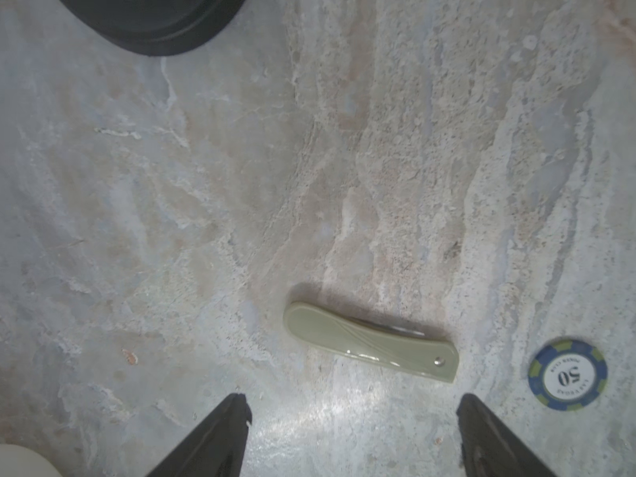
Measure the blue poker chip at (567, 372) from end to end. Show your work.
Actual size ≈ 4.2 cm
Edge pixels: (557, 342), (579, 408)
Size in pixels = √((579 - 557)² + (408 - 342)²) = 70 px
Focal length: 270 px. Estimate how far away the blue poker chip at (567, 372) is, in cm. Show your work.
Distance from the camera = focal length × actual size / size in pixels = 270 × 4.2 / 70 = 16.2 cm
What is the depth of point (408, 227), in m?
0.146
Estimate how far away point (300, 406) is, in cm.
17.1
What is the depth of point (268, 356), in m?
0.166
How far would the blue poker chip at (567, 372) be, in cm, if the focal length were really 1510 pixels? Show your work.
Distance from the camera = focal length × actual size / size in pixels = 1510 × 4.2 / 70 = 90.6 cm
